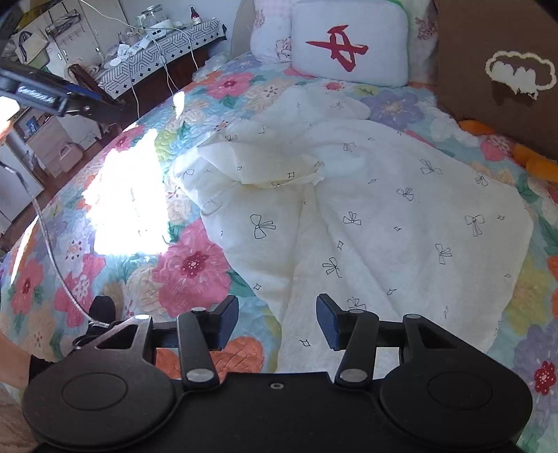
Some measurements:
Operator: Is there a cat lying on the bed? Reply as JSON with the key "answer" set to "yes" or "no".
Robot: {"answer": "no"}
Operator: Looking at this photo, is the point @ (156, 50) or pixel (250, 139) farther from where the picture was taken?
Robot: The point @ (156, 50).
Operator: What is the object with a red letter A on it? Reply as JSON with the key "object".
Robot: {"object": "pillow"}
Operator: Length of the straight line joining pixel (472, 191) and the point @ (156, 50) (inches)? No need to be exact. Say it as you would aloud.
Robot: Fifty-six inches.
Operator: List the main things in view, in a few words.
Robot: Bed with floral cover, white garment, pillows, small table, cables, black gripper
Operator: Find the distance between pixel (296, 273) and the camera. In inches, please. No need to be exact. Say it as you would aloud.
Robot: Twelve inches.
